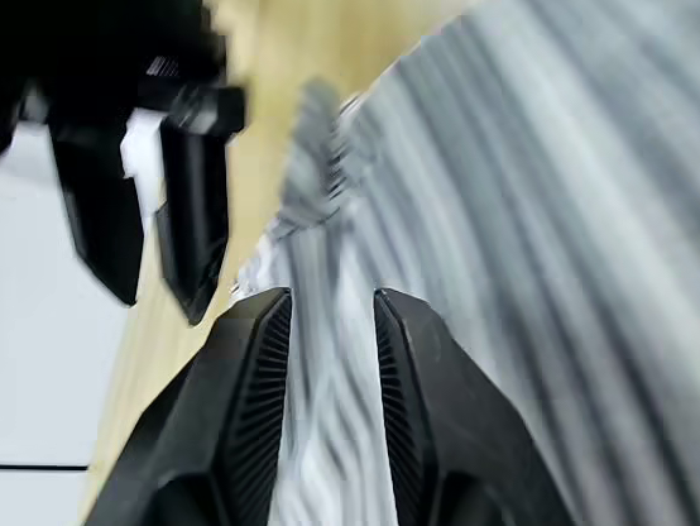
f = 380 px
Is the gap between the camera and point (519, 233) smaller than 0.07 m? No.
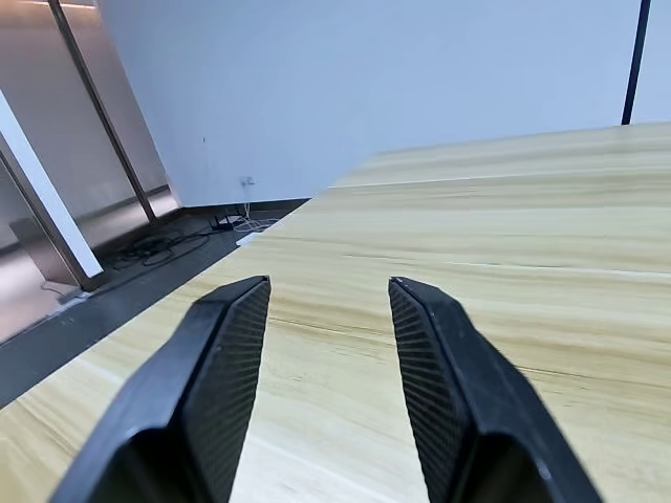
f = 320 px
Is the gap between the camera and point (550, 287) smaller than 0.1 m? No.
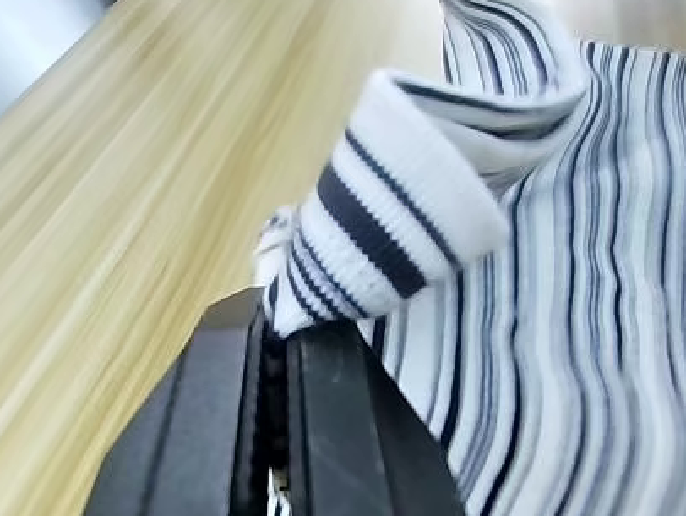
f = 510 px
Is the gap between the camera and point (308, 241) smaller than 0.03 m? No.
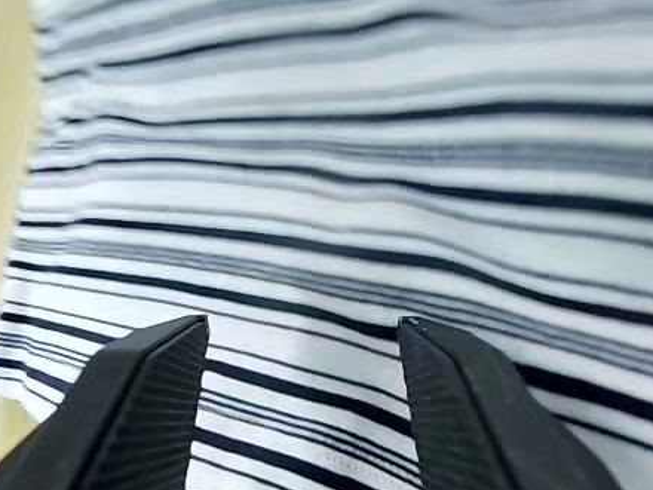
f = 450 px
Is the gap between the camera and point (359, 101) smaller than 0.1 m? No.
